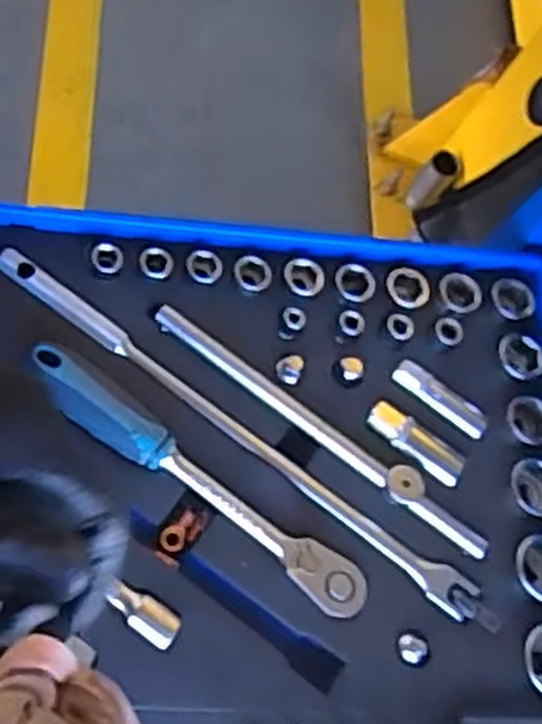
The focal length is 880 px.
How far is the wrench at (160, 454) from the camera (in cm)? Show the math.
Opposite edges: (32, 354), (363, 607)
Real size across the view ≈ 24.7 cm
Size in the image = sqrt((363 - 32)^2 + (607 - 354)^2) = 417 px
Depth = focal length * real size / size in the image = 880 * 24.7 / 417 = 52.1 cm
